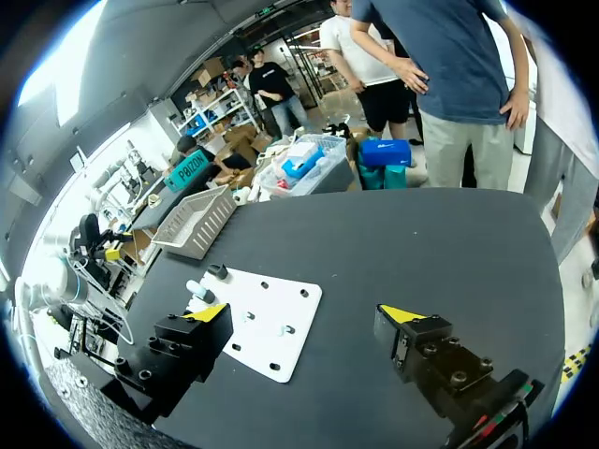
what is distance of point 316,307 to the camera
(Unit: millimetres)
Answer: 278 millimetres
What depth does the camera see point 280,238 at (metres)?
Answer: 0.422 metres
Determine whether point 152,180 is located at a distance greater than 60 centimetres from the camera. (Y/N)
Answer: Y
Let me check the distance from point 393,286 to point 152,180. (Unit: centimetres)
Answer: 170.4 centimetres
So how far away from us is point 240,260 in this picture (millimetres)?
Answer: 427 millimetres
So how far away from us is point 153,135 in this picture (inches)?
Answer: 132.7 inches
